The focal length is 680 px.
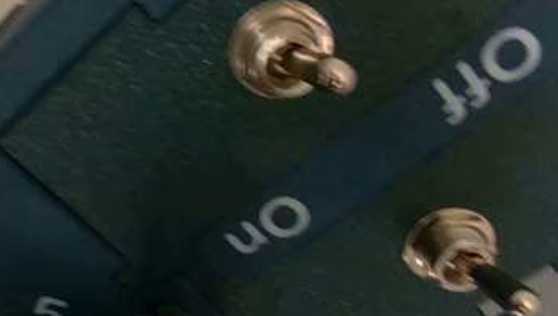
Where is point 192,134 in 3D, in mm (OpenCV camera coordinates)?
(-16, -4, 124)

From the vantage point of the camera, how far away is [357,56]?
122 mm

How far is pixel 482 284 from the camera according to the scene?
12.9 centimetres

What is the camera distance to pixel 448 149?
0.435 feet

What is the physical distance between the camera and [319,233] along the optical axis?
137 mm

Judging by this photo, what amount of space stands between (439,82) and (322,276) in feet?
0.144

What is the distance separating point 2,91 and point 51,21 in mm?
16

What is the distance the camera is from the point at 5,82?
114 millimetres

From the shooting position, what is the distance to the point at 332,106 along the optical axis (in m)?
0.125

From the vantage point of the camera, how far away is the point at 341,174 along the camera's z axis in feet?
0.433

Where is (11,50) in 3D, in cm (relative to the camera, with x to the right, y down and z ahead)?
(-4.6, -1.9, 11.2)

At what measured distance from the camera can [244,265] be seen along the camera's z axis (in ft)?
0.454

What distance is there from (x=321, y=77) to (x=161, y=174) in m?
0.041

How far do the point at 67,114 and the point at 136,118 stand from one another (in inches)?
0.49

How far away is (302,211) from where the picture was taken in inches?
5.29

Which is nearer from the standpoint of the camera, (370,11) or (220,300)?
(370,11)

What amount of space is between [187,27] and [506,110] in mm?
57

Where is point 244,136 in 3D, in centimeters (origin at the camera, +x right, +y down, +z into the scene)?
(-0.7, -0.4, 12.5)

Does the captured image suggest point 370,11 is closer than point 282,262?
Yes

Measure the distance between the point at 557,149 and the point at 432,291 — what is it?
0.036 metres
